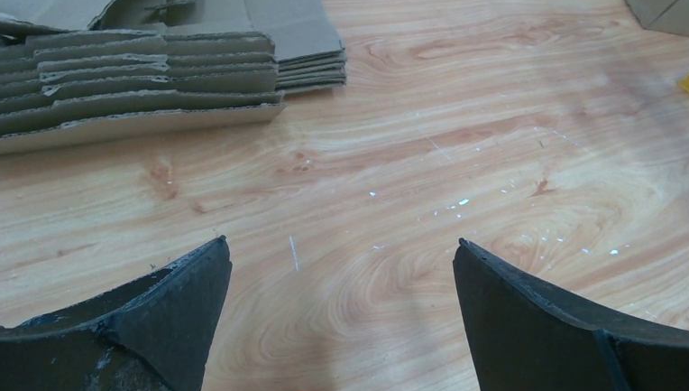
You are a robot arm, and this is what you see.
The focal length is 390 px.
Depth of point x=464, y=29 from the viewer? 390 millimeters
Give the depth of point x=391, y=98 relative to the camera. 324 millimeters
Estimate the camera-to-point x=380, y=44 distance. 353 millimeters
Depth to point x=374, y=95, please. 322 millimeters
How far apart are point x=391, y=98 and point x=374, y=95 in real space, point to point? 15 millimeters
